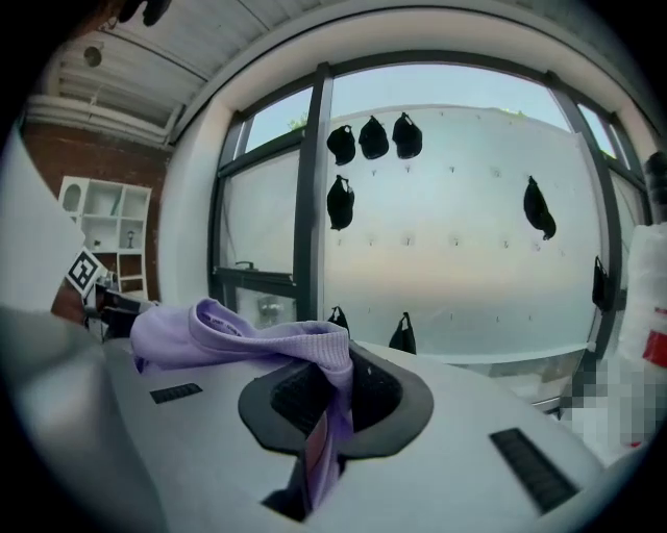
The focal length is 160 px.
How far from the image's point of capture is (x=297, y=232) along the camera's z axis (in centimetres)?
68.0

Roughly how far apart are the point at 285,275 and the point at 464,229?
2.667ft

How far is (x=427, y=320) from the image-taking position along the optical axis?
1.935 feet

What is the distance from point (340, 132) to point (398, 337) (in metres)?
1.00

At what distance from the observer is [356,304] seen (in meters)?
0.70

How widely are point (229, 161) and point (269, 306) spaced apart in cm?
114.0

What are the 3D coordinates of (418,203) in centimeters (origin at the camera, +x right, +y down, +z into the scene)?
(30.8, -25.8, 58.2)

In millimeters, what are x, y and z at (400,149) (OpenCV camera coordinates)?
(257, -521, 580)

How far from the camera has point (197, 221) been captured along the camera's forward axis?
901 mm

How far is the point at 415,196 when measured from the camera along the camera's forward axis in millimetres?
583

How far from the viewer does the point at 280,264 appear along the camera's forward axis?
2.585 ft

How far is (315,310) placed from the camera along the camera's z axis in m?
0.71

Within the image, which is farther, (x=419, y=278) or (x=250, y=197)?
(x=250, y=197)

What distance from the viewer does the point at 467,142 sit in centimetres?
47.4

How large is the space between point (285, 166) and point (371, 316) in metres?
0.92

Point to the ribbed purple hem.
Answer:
(319, 345)

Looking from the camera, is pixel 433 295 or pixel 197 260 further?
pixel 197 260
